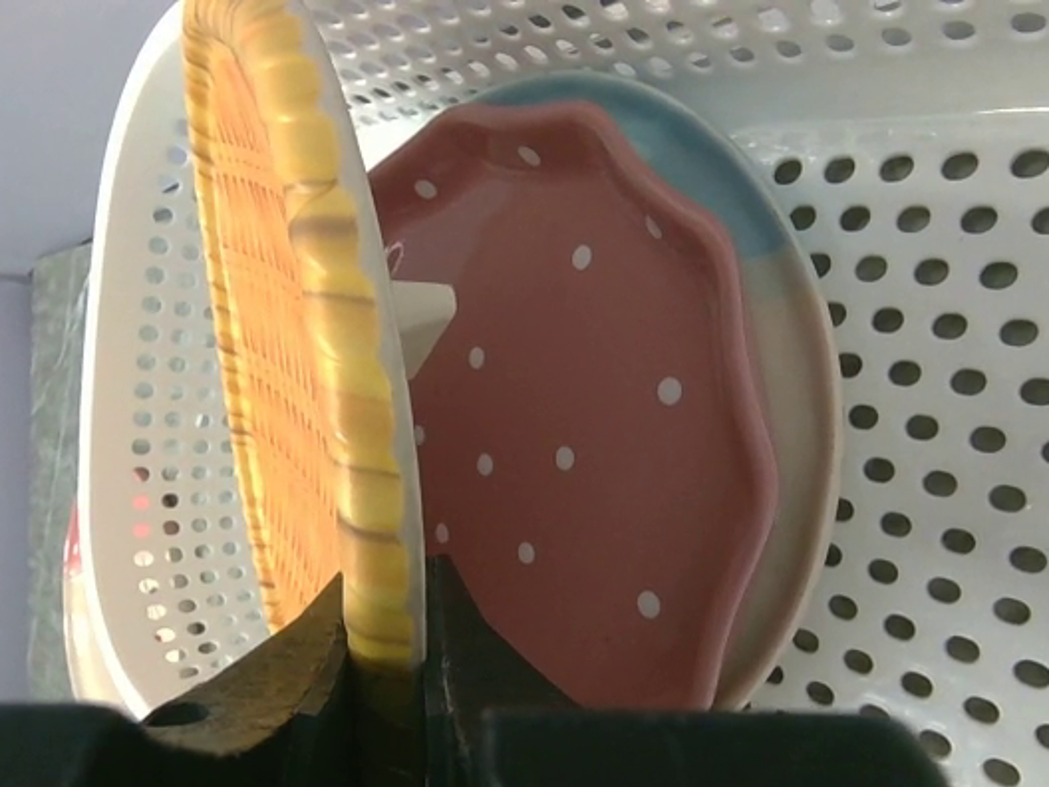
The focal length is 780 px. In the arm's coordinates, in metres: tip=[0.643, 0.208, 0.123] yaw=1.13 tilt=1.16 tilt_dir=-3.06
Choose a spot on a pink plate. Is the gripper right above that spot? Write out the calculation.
Pink plate: at (597, 462)
Spot straight below the gripper: (617, 554)
Offset right in the picture ≈ -0.006 m
Offset up in the picture ≈ 0.024 m
Picture right, in the arm's axes = (cos(yaw), sin(yaw)) = (cos(1.13), sin(1.13)) = (0.427, 0.904)
Picture up, in the arm's axes = (-sin(yaw), cos(yaw)) = (-0.904, 0.427)
Move = offset right · picture right + offset up · picture up = -0.006 · (0.427, 0.904) + 0.024 · (-0.904, 0.427) = (-0.024, 0.005) m
Target = tip + move = (0.643, 0.208) + (-0.024, 0.005) = (0.619, 0.213) m
Distance to move = √((-0.024)² + 0.005²) = 0.025 m
Lined up (within 0.02 m)? 0.025 ≥ 0.02, so no
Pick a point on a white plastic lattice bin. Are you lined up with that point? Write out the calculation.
White plastic lattice bin: at (893, 118)
Spot straight below the gripper: (617, 554)
Offset right in the picture ≈ 0.058 m
Offset up in the picture ≈ 0.096 m
Picture right, in the arm's axes = (cos(yaw), sin(yaw)) = (cos(1.13), sin(1.13)) = (0.427, 0.904)
Picture up, in the arm's axes = (-sin(yaw), cos(yaw)) = (-0.904, 0.427)
Move = offset right · picture right + offset up · picture up = 0.058 · (0.427, 0.904) + 0.096 · (-0.904, 0.427) = (-0.062, 0.093) m
Target = tip + move = (0.643, 0.208) + (-0.062, 0.093) = (0.581, 0.301) m
Distance to move = √((-0.062)² + 0.093²) = 0.112 m
Lined up (within 0.02 m)? 0.112 ≥ 0.02, so no
